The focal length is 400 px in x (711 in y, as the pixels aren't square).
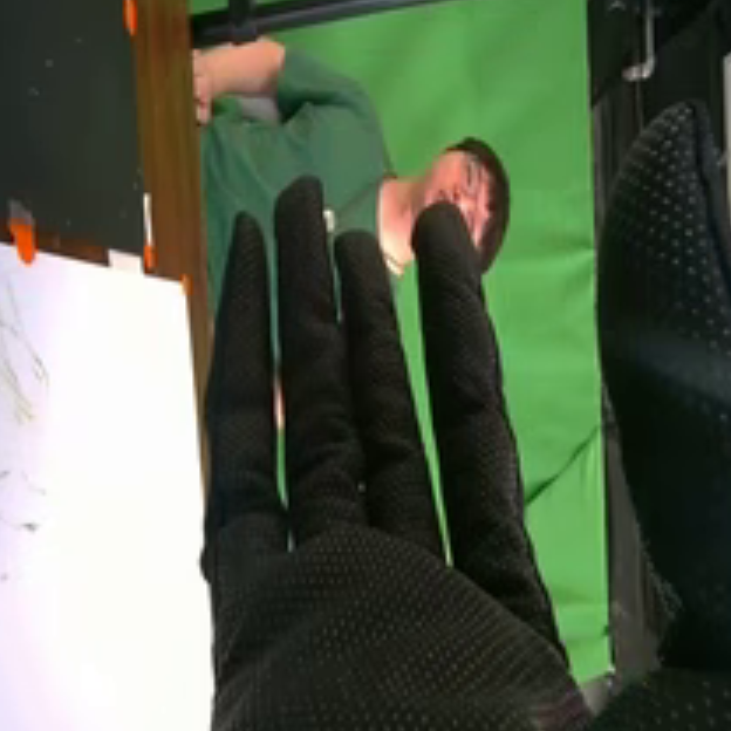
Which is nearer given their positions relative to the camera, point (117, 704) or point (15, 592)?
point (15, 592)

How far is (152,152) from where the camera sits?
36.3 cm

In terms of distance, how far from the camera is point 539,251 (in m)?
1.414

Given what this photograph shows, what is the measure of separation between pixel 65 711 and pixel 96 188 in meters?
0.191

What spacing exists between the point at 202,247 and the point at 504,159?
1220 millimetres

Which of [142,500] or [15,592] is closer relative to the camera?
[15,592]

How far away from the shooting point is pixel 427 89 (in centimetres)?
135.6

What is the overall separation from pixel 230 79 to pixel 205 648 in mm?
813

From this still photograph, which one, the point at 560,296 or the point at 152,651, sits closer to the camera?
the point at 152,651

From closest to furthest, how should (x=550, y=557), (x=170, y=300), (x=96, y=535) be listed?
(x=96, y=535) → (x=170, y=300) → (x=550, y=557)

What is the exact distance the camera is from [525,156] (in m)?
1.413

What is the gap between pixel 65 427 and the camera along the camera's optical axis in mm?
240

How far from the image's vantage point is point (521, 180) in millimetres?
1417

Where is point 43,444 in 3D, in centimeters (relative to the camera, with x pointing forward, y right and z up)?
(22.4, -18.0, -2.5)

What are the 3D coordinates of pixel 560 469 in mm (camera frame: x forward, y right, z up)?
(1397, 694, -207)

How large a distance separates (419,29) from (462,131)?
242mm

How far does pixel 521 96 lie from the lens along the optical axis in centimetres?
140.2

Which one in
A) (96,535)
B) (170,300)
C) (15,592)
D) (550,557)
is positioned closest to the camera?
(15,592)

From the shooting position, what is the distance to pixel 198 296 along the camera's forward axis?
0.439 meters

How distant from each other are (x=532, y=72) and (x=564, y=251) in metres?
0.381

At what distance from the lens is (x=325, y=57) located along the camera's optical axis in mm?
1341

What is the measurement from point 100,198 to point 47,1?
7.1cm

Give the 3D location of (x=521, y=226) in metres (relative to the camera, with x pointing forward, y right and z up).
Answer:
(1.417, 0.565, 0.282)
